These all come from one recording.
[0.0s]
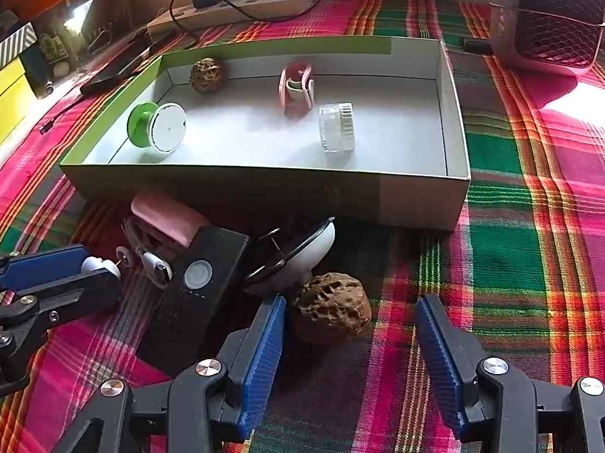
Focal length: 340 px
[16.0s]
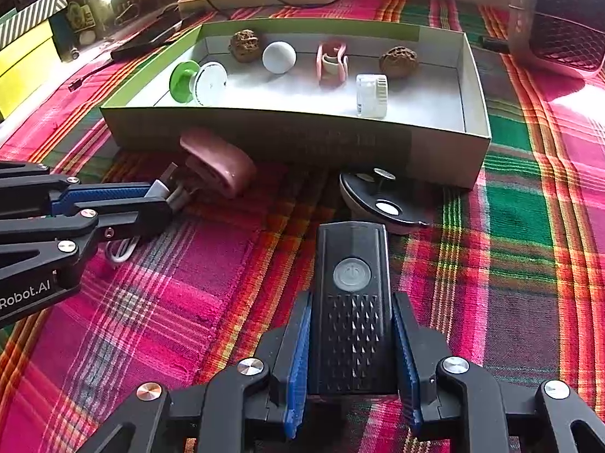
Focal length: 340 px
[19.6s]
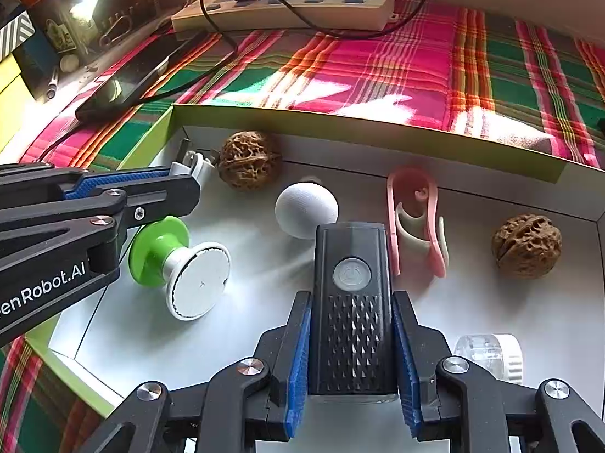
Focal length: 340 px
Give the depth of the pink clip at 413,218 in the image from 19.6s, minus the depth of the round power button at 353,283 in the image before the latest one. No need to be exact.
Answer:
24 mm
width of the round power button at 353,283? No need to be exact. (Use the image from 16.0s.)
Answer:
13 mm
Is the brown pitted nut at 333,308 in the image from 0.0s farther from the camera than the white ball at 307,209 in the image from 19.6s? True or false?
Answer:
false
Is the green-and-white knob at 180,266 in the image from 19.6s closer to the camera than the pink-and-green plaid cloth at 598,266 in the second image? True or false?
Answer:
true
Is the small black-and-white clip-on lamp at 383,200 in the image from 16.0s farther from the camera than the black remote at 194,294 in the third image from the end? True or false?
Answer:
true
